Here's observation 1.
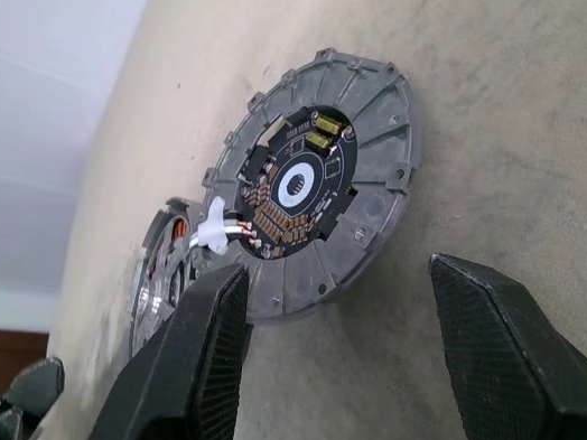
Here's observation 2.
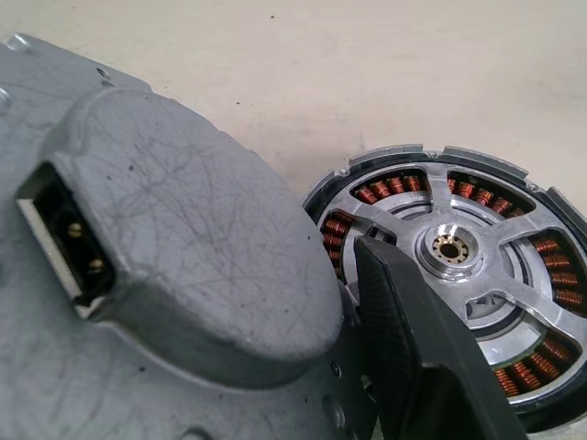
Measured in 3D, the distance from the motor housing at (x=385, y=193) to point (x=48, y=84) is 9.9 cm.
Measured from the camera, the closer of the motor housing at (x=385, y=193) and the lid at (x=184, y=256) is the lid.
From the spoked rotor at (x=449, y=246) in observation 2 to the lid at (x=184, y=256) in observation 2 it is 8.1 cm.
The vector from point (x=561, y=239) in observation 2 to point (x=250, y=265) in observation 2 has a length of 10.4 cm.
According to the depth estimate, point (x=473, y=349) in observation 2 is 6.1 cm from the camera.
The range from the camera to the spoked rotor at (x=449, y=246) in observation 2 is 10.5 cm.
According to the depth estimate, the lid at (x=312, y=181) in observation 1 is 13.0 cm from the camera.
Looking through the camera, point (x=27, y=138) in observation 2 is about 5.5 cm away.
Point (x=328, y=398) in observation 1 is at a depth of 11.5 cm.
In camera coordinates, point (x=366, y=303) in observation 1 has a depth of 11.2 cm.
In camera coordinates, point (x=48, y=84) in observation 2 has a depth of 6.2 cm.
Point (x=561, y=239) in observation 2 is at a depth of 11.0 cm.
